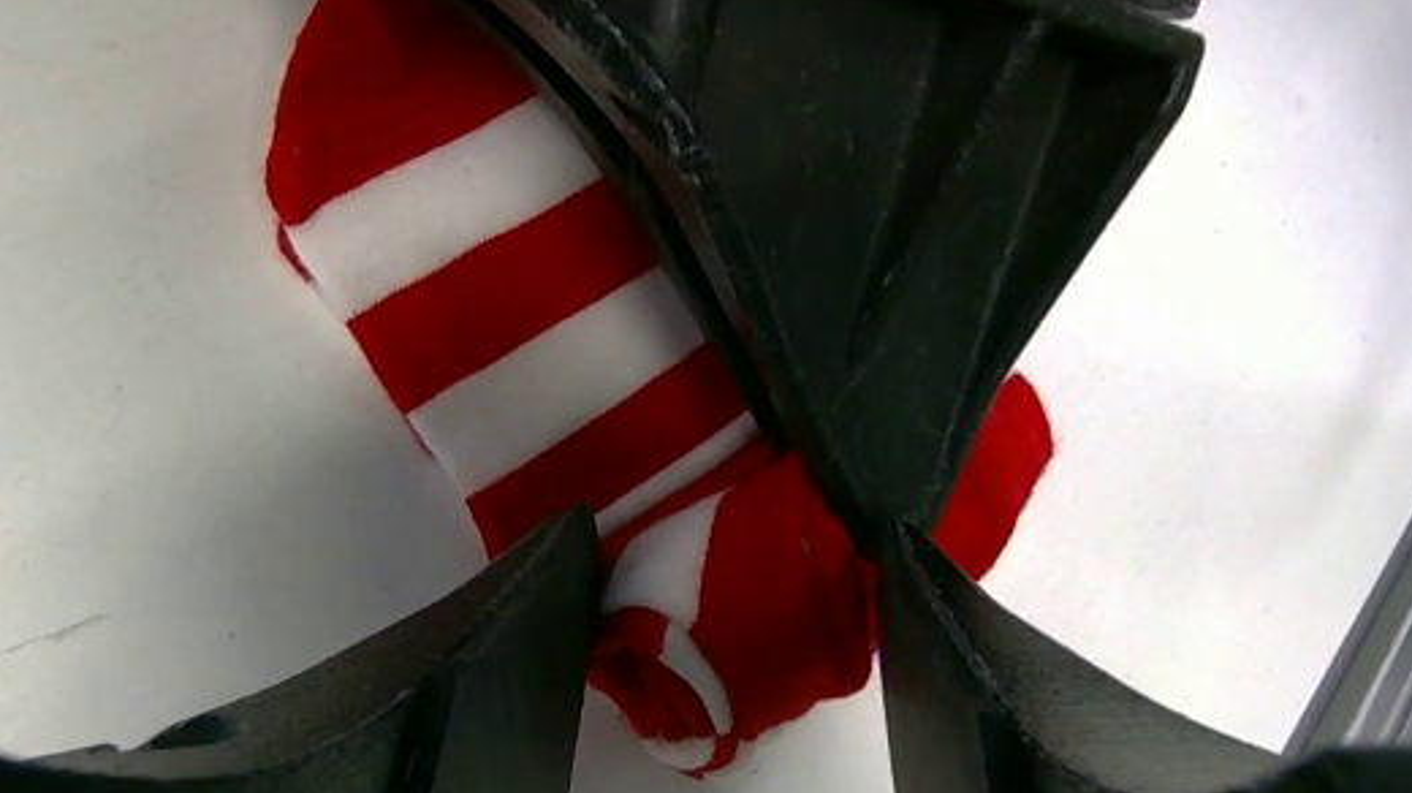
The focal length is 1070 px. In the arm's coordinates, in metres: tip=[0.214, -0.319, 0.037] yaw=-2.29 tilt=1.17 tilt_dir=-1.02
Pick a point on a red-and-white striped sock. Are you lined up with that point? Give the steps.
Red-and-white striped sock: at (498, 286)
Going straight down, the gripper lands at: (733, 540)
Error right in the image: about -0.029 m
Error up in the image: about 0.037 m
Image right, in the arm's axes = (cos(yaw), sin(yaw)) = (cos(-2.29), sin(-2.29)) = (-0.659, -0.752)
Image up, in the arm's axes = (-sin(yaw), cos(yaw)) = (0.752, -0.659)
Move = error right * image right + error up * image up = -0.029 * (-0.659, -0.752) + 0.037 * (0.752, -0.659) = (0.047, -0.003) m
Target = tip + move = (0.214, -0.319) + (0.047, -0.003) = (0.261, -0.322) m
Length of the move = sqrt(0.047^2 + (-0.003)^2) = 0.047 m
Lined up (within 0.02 m)? 0.047 >= 0.02, so no
